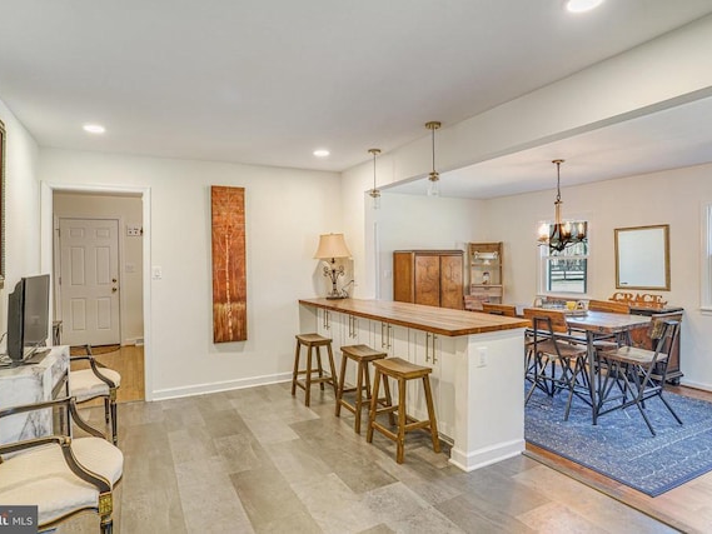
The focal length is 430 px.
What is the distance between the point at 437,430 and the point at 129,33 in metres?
2.94

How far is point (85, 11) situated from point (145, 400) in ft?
11.4

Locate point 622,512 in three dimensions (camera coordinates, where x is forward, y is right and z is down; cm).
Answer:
(226, 140, 128)

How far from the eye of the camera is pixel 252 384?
463 centimetres

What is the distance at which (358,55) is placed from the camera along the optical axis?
7.31 ft

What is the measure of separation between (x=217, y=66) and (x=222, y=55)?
0.15 m

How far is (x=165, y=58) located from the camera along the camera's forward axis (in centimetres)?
222

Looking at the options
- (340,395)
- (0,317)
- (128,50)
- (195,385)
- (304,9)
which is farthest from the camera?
(195,385)

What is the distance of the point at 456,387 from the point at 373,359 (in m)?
0.73

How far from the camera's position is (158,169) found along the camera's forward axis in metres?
4.25

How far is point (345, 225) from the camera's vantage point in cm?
507

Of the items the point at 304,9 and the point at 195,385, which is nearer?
the point at 304,9

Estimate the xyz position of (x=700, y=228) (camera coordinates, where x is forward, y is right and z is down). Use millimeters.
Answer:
(4806, 3819, -431)

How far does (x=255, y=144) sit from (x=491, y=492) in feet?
10.6

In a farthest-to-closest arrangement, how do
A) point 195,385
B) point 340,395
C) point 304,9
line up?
point 195,385
point 340,395
point 304,9

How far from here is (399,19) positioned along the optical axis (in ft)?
6.24

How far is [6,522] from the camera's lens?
1549mm

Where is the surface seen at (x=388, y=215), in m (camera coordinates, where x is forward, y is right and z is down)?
(6.57, 0.50, -0.78)

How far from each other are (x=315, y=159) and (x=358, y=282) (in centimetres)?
142

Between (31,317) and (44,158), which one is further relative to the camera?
(44,158)

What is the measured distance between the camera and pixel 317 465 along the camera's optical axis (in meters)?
2.78

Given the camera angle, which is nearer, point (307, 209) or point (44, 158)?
point (44, 158)

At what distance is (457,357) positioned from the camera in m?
2.83
